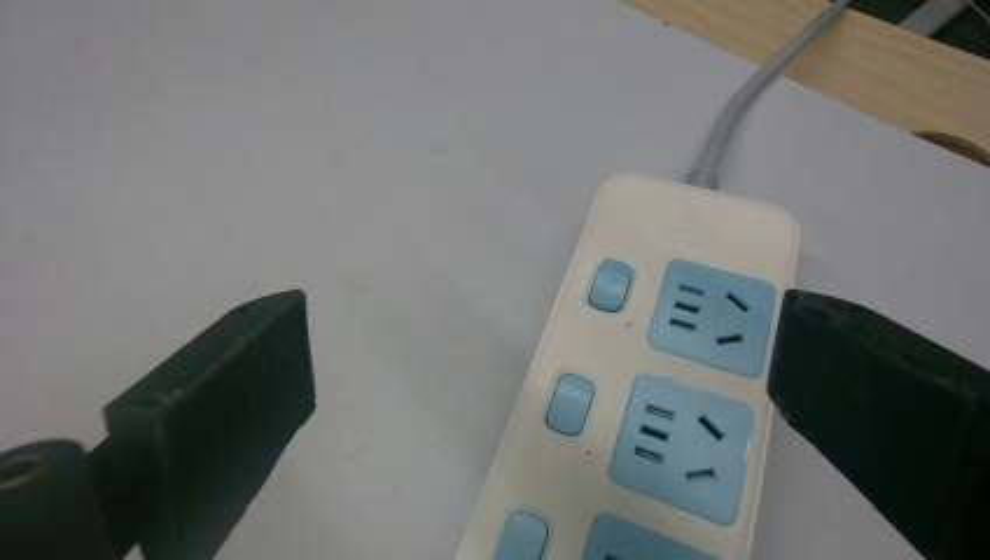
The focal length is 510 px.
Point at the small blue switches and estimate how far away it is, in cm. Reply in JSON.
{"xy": [610, 285], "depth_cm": 16.6}
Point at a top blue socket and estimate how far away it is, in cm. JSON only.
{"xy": [720, 302], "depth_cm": 15.9}
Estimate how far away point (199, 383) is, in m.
0.065
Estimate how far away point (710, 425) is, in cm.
14.2
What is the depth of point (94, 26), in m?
0.351
